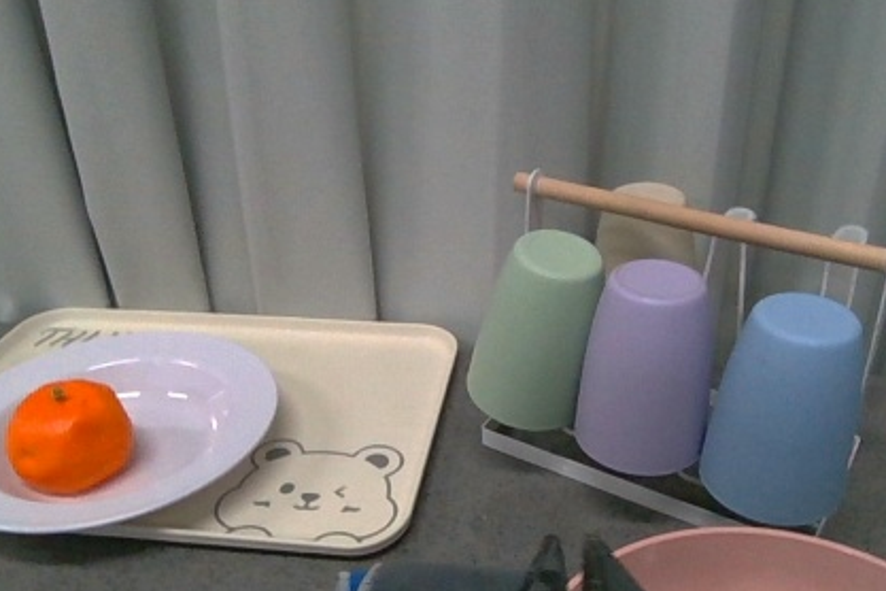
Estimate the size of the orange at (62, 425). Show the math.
Real size ≈ 7.0 cm
Edge pixels: (43, 386), (92, 484)
Size in pixels = √((92 - 43)² + (484 - 386)²) = 110 px
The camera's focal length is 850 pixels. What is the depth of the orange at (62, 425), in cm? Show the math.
Depth = focal length · real size / size in pixels = 850 · 7.0 / 110 = 54.1 cm
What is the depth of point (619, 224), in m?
0.560
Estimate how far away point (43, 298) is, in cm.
74.5
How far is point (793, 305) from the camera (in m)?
0.432
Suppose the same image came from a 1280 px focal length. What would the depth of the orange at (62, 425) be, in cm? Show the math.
Depth = focal length · real size / size in pixels = 1280 · 7.0 / 110 = 81.5 cm
